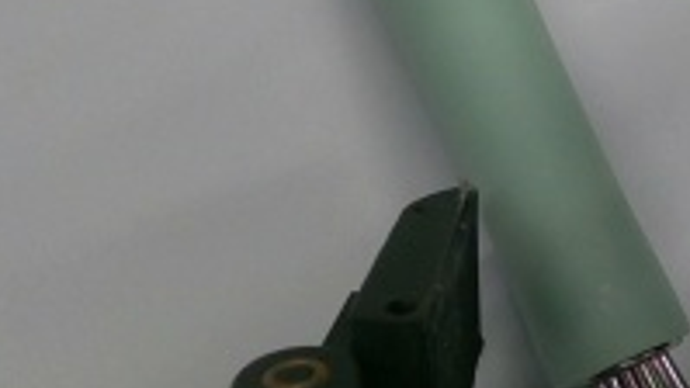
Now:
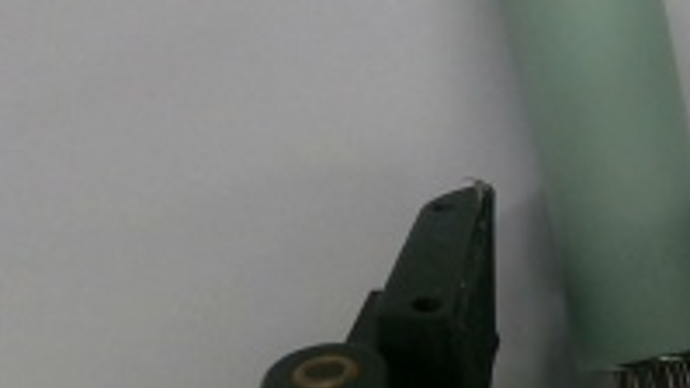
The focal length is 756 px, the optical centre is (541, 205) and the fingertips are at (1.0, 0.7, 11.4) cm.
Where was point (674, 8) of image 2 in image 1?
[579, 69]
